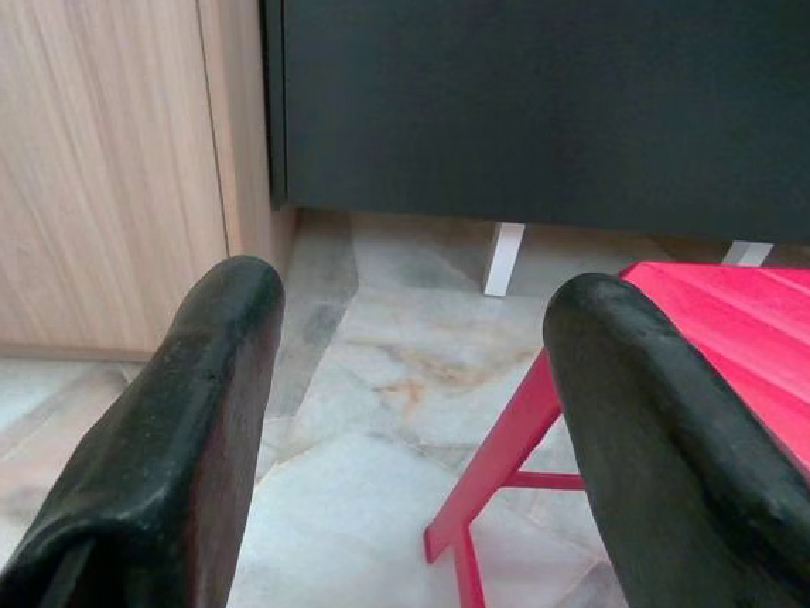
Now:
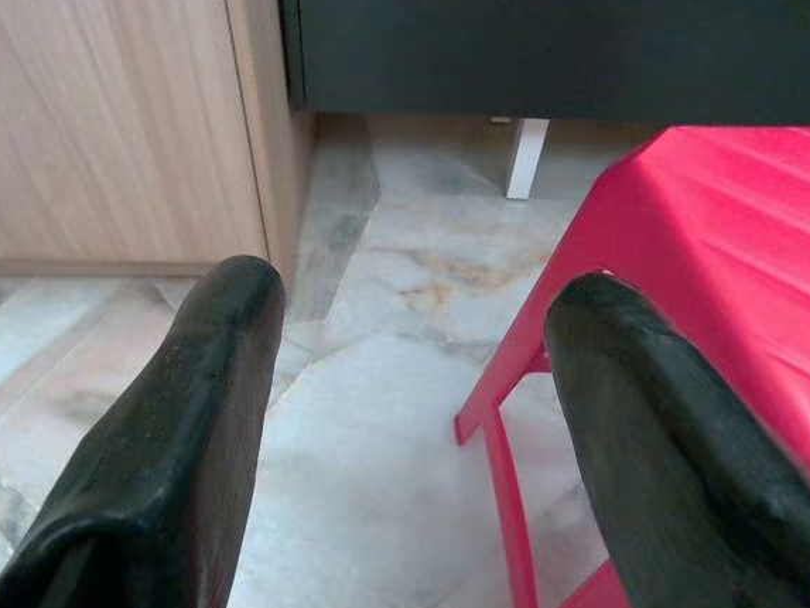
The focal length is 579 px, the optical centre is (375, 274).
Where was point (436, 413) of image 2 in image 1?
[406, 524]
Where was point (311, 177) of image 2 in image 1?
[290, 267]
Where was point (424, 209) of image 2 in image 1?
[402, 303]
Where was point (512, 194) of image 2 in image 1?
[489, 291]
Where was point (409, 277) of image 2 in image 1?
[383, 373]
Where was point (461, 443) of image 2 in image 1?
[430, 560]
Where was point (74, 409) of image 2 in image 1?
[17, 507]
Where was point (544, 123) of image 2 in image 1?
[522, 225]
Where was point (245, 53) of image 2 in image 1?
[227, 154]
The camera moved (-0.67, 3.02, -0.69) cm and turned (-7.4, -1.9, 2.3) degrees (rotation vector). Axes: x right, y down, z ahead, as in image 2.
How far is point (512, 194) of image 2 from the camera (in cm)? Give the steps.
Match in image 1: (489, 291)
Lens distortion: small
Without the rotation = (489, 291) rotated by (7.4, 1.9, -2.3) degrees = (509, 211)
Disparity in y = 211 − 194 = 17 px
Pixels from centre = 211 − 274 = -63 px
Depth = (focal length × move down − pixels from centre × move ahead) / disparity = (579 × 3.02 − (-63) × (-0.69)) / 17 = (1748.58 − 43.47) / 17 = 1705.11 / 17 = 100.3 cm
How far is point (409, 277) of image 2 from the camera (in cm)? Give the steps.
Match in image 1: (383, 373)
Lens distortion: small
Without the rotation = (383, 373) rotated by (7.4, 1.9, -2.3) degrees = (404, 297)
Disparity in y = 297 − 277 = 20 px
Pixels from centre = 297 − 274 = 23 px
Depth = (focal length × move down − pixels from centre × move ahead) / disparity = (579 × 3.02 − 23 × (-0.69)) / 20 = (1748.58 − (-15.87)) / 20 = 1764.45 / 20 = 88.2 cm
